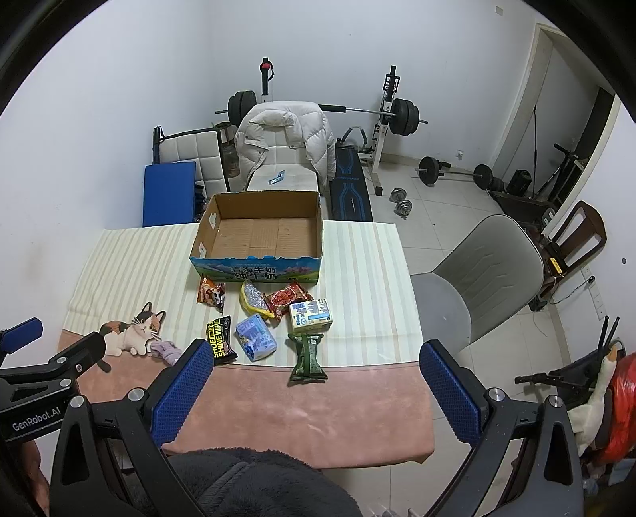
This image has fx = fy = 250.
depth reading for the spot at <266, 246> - 0.699 m
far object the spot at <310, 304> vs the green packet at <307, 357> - the spot at <310, 304>
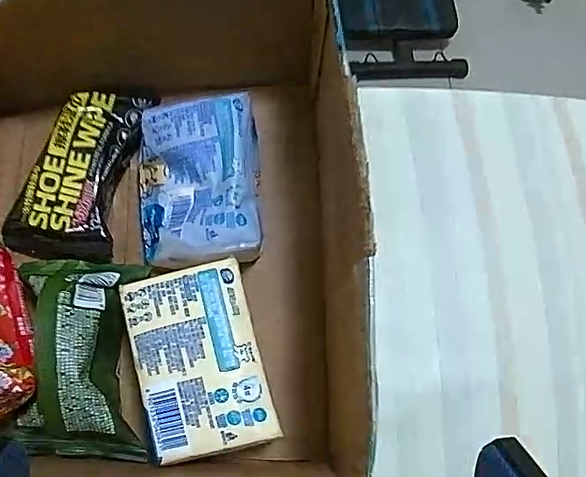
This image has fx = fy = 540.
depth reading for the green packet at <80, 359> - 0.239 m
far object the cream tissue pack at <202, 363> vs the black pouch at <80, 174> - the black pouch
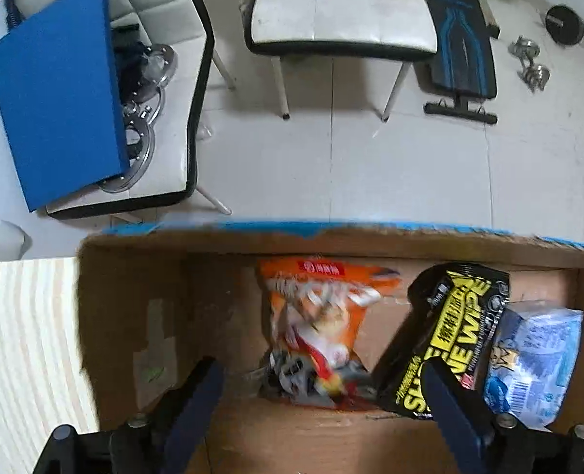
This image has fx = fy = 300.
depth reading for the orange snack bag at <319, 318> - 0.135 m
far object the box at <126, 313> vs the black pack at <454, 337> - the black pack
